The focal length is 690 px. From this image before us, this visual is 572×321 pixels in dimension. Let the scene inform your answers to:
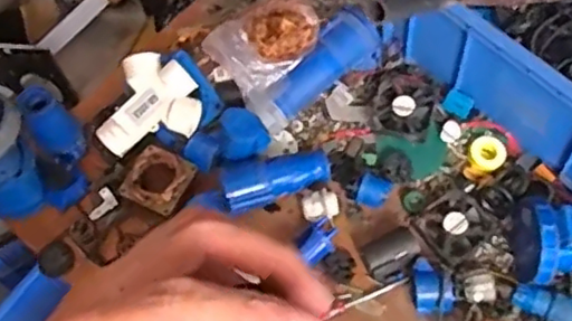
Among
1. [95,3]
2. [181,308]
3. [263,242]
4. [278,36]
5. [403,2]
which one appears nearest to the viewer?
[181,308]

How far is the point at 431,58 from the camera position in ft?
3.342

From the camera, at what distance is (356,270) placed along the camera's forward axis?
89.6 cm

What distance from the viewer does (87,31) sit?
1483mm

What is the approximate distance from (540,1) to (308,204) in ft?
1.404

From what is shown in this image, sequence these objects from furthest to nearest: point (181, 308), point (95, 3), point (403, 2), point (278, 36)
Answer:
point (95, 3)
point (278, 36)
point (403, 2)
point (181, 308)

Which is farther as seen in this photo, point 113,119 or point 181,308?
point 113,119

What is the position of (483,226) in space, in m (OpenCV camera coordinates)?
(0.257, 0.086, 0.893)

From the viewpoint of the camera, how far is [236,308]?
20.7 cm

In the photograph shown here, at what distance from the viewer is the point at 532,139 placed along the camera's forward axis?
0.906 metres

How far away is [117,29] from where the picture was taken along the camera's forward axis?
150.8 cm

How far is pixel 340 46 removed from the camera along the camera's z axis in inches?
38.08

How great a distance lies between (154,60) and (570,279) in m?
0.617

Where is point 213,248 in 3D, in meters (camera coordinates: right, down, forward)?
(-0.025, 0.030, 0.236)

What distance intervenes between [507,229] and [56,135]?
609 millimetres

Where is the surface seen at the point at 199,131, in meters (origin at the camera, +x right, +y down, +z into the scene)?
(-0.121, -0.041, 0.976)

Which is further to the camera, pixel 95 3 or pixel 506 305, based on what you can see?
pixel 95 3

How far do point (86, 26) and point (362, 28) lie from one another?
2.389 feet

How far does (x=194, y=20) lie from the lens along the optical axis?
1.131 m

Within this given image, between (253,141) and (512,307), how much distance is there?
15.34 inches

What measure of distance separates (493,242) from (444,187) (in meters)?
0.097

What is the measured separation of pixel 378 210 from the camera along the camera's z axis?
931 mm

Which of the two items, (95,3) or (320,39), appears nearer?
(320,39)
